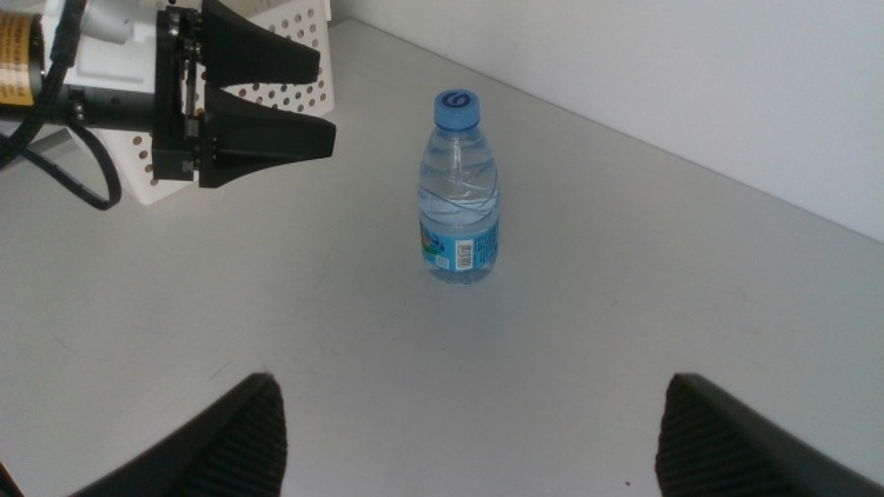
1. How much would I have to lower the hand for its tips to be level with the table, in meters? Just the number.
0.296
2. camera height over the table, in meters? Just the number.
0.403
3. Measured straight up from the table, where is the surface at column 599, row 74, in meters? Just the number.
0.059
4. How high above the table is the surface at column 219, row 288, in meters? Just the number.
0.000
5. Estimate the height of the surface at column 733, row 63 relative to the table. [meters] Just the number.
0.117
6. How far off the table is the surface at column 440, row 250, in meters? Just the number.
0.054
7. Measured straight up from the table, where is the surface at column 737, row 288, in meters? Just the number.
0.000
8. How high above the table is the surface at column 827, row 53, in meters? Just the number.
0.150
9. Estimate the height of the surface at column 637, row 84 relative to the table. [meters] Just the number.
0.063
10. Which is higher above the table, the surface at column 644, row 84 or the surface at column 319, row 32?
surface at column 319, row 32
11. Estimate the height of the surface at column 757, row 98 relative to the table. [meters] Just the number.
0.093
